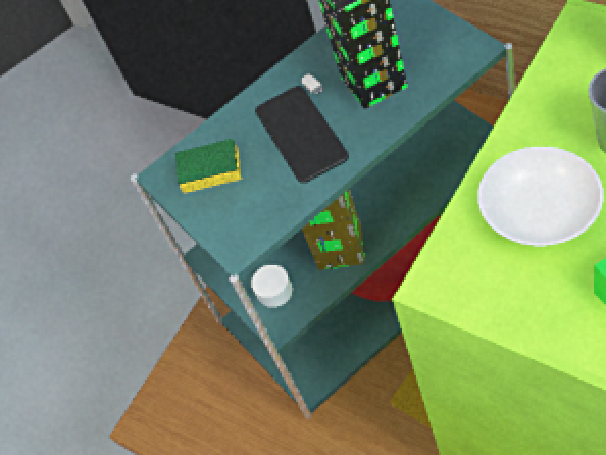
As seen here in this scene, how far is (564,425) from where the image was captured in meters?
1.141

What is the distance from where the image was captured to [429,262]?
44.30 inches

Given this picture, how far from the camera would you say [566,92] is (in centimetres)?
121.0

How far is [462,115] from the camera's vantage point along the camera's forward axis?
162.9 cm

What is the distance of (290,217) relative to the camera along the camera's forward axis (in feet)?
4.330

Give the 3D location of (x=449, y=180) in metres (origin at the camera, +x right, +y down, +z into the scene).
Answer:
(0.228, -0.074, 1.566)

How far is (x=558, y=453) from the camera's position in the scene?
1.225m

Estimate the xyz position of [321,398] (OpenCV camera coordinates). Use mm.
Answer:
(29, 279, 1658)

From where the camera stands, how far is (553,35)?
1261 mm

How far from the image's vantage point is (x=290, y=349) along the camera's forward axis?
1.718 metres

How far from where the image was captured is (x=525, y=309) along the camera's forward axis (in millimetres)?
1071

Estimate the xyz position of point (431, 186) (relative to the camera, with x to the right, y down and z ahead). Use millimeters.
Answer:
(200, -65, 1567)
